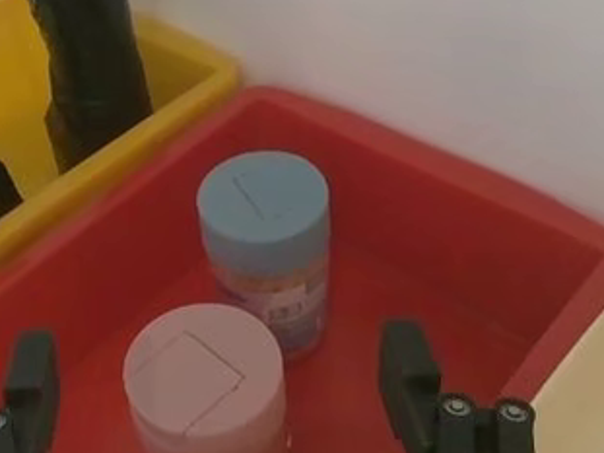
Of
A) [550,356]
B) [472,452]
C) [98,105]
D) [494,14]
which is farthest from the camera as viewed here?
[98,105]

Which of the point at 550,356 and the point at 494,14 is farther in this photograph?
the point at 494,14

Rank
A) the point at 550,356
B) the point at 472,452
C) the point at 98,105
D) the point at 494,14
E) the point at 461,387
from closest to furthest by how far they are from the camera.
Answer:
the point at 472,452
the point at 550,356
the point at 494,14
the point at 461,387
the point at 98,105

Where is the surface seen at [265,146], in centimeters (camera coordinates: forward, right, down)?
(36.4, -1.8, -3.8)

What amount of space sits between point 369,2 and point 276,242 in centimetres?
10.8

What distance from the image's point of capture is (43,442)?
0.479 feet

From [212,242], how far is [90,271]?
6.3cm

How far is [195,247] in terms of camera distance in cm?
35.9

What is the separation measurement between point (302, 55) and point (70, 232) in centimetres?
13.3

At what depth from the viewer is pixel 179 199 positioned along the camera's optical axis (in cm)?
33.7

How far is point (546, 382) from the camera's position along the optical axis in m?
0.236

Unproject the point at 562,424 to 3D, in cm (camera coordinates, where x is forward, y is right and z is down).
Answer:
(26.1, 8.2, 6.4)

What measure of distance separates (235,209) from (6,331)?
101 mm

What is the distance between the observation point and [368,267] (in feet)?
1.187

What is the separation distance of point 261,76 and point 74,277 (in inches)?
5.49

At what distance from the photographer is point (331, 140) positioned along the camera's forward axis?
1.110 feet

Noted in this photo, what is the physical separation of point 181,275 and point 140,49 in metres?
0.126

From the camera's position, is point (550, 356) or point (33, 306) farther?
point (33, 306)

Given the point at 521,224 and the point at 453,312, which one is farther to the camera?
the point at 453,312

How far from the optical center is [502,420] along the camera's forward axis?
152 millimetres

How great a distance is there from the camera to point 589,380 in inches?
10.30

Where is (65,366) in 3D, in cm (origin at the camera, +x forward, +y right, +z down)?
(32.0, -10.2, 6.0)

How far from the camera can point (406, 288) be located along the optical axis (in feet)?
1.154
